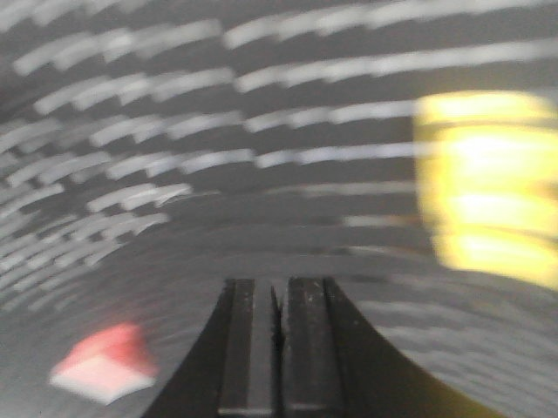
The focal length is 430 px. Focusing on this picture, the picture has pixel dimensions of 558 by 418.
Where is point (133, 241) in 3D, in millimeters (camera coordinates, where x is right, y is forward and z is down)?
(-76, 225, 24)

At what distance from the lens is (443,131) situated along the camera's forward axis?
15.5 centimetres

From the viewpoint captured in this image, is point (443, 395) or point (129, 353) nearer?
point (443, 395)

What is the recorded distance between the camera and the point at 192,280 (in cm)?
23.2

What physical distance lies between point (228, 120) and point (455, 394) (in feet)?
0.430

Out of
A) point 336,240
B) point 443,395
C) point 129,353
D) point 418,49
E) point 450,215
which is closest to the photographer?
point 443,395

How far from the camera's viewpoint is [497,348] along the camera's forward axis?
20.0 centimetres

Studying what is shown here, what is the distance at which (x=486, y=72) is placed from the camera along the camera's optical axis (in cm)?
14.2

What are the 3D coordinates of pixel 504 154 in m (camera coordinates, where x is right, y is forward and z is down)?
(0.080, 0.154, -0.014)

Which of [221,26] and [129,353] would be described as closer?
[221,26]

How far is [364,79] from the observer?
0.500 ft

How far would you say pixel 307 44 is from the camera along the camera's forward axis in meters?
0.151

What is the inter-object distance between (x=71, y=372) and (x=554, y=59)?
289 millimetres

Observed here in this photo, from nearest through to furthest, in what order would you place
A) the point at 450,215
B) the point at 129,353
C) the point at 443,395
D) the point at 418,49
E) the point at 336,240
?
the point at 443,395
the point at 418,49
the point at 450,215
the point at 336,240
the point at 129,353

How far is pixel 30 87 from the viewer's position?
0.183 meters

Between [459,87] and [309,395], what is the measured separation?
0.385 ft

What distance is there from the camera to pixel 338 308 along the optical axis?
0.308ft

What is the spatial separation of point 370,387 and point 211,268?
0.164 meters

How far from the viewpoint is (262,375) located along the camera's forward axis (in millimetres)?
74

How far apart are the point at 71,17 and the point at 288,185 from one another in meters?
0.107

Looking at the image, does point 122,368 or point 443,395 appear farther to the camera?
point 122,368

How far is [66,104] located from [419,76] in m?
0.144

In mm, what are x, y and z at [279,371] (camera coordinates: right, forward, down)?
(0, 76, 31)
